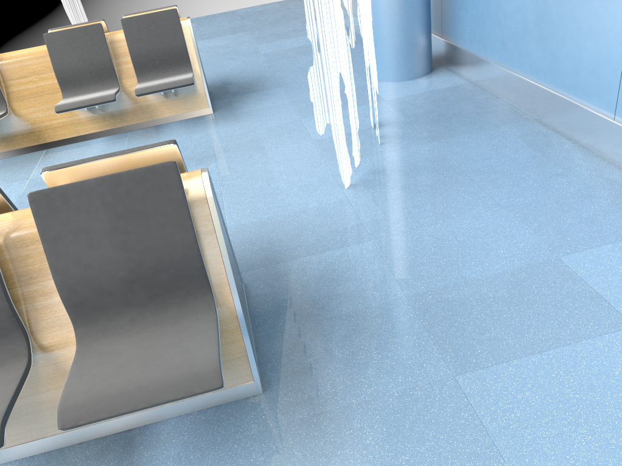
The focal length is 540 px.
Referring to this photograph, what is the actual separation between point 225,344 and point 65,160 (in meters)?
3.19

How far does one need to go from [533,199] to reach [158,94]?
3.39 meters

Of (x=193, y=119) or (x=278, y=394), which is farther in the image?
(x=193, y=119)

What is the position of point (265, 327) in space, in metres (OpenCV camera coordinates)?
(-0.20, 0.42, 2.37)

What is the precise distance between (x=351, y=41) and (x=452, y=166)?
99cm

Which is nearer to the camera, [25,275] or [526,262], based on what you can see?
[25,275]

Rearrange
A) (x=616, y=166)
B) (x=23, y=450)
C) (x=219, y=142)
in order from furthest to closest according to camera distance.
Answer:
1. (x=219, y=142)
2. (x=616, y=166)
3. (x=23, y=450)

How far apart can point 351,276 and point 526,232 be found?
0.91 meters

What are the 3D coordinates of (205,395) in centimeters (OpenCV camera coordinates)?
(-40, 61, 203)

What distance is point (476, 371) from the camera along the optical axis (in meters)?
2.00

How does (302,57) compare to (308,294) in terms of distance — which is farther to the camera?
(302,57)

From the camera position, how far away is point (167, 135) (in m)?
4.64

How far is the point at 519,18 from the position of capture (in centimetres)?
374

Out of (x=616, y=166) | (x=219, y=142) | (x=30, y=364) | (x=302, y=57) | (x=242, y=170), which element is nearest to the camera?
(x=30, y=364)

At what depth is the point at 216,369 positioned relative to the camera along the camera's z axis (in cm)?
164

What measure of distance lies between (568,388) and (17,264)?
1951 mm

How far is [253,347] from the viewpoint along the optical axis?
2.22 m

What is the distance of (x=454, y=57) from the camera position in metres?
4.84

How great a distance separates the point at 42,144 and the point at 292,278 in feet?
10.8

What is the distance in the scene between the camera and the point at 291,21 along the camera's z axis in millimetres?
7928

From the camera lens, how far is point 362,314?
235 cm

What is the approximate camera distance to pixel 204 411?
2030 mm

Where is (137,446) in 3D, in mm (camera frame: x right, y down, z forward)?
(-624, 771, 1939)
